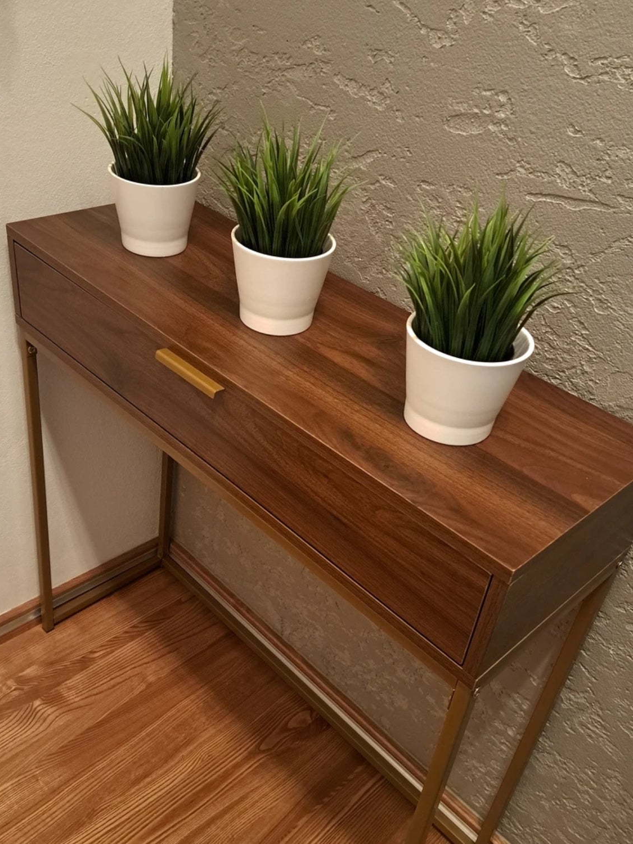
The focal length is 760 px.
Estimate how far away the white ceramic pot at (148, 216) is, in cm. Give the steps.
Endpoints: (109, 166), (183, 251)
Real size ~ 15.4 cm
Apparent size = sqrt((183 - 109)**2 + (251 - 166)**2) = 113 px
Depth = focal length * real size / apparent size = 760 * 15.4 / 113 = 103.6 cm
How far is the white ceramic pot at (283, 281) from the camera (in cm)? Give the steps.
Endpoints: (236, 225), (303, 331)
Real size ~ 14.7 cm
Apparent size = sqrt((303 - 236)**2 + (331 - 225)**2) = 125 px
Depth = focal length * real size / apparent size = 760 * 14.7 / 125 = 89.4 cm
